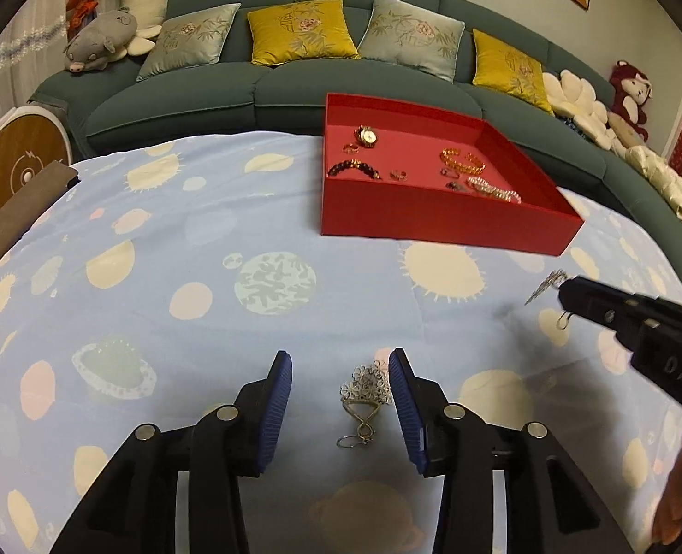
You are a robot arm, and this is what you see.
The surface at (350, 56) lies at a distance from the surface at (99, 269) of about 1.15 m.
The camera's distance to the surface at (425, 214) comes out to 0.19 m.
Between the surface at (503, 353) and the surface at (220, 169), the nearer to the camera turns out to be the surface at (503, 353).
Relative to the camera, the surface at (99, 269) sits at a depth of 0.17 m.
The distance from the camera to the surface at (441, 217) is 0.19 m.
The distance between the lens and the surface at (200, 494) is 0.04 m.
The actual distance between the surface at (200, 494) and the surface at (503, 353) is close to 0.17 m.
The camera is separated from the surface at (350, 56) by 0.89 m.
